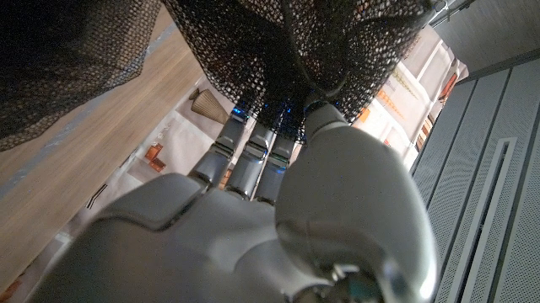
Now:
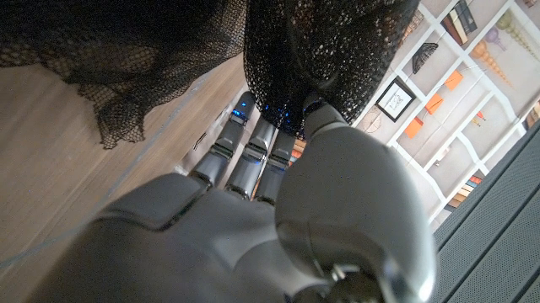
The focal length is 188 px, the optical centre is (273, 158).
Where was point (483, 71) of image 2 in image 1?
[383, 106]
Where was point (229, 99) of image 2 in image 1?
[136, 143]
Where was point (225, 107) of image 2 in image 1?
[133, 151]
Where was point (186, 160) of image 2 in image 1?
[73, 225]
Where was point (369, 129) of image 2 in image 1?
hidden
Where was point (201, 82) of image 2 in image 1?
[62, 136]
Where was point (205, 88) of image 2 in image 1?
[77, 141]
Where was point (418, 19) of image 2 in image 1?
hidden
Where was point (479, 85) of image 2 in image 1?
[382, 117]
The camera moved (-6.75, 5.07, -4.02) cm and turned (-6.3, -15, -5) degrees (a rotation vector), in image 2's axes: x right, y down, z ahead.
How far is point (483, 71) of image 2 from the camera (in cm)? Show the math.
In image 1: (383, 106)
Lens distortion: small, but non-square pixels can throw off triangulation
Depth: about 63.0 cm
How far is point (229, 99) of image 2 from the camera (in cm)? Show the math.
In image 1: (136, 143)
Lens distortion: small
Corrected for the turn = (136, 143) rotated by (6.3, 15, 5) degrees = (201, 117)
Disparity in x = 201 - 229 = -28 px
Pixels from centre = 201 - 273 = -72 px
Depth = (focal length * move right - pixels from centre * move ahead) / disparity = (188 * (-6.75) - (-72) * (-4.02)) / (-28) = (-1269 - 289.44) / (-28) = -1558.44 / (-28) = 55.7 cm
